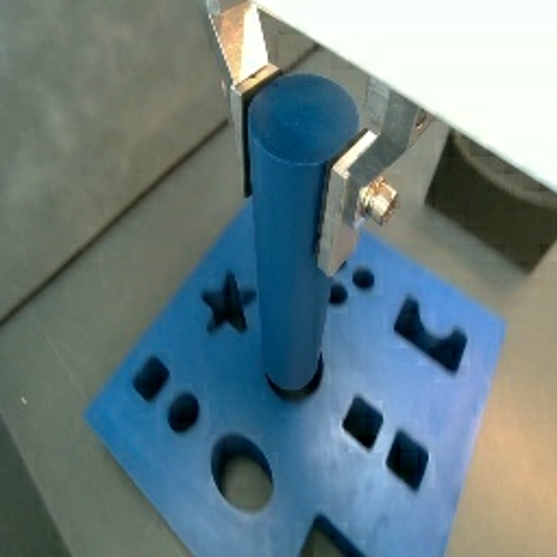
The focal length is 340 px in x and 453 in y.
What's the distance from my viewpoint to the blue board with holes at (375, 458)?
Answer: About 219 mm from the camera.
